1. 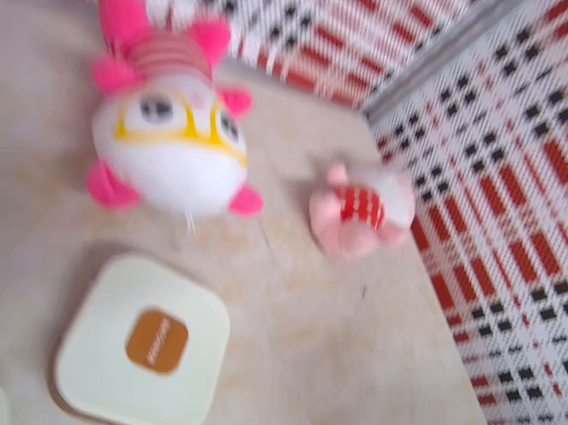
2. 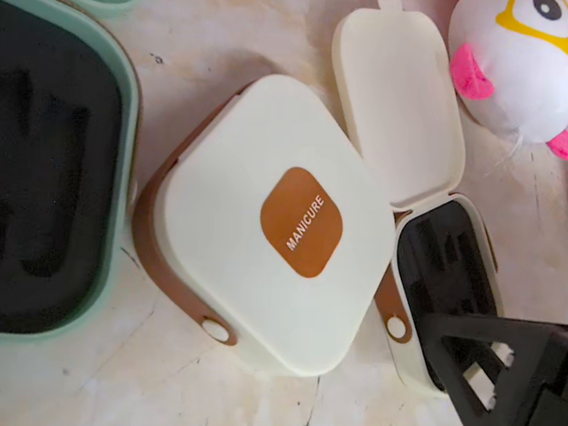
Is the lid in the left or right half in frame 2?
Right.

